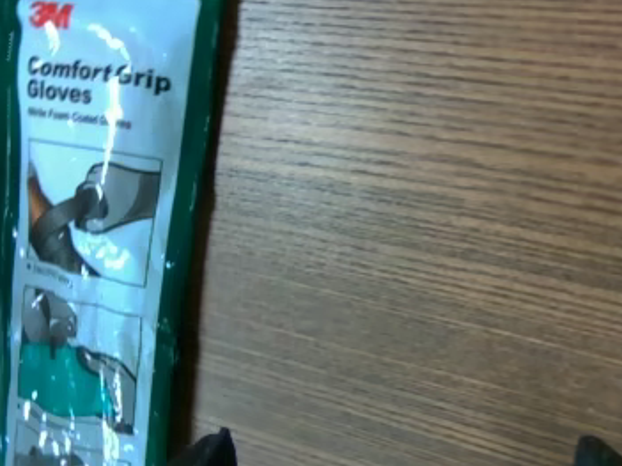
straight-line distance the surface at (410, 25) to the package at (34, 236):
13.4 centimeters
nearest to cam (the package at (34, 236)|the surface at (433, 107)):
the surface at (433, 107)
the surface at (279, 208) observed depth:
17.3 centimeters
range to the surface at (420, 463):
15.5 centimeters
the surface at (188, 206) z-depth:
18.1 centimeters
measured depth of the surface at (410, 25):
15.3 centimeters
distance the surface at (188, 206) to the surface at (466, 46):
9.3 centimeters
the surface at (349, 169) / the surface at (420, 463) distance:
8.4 centimeters
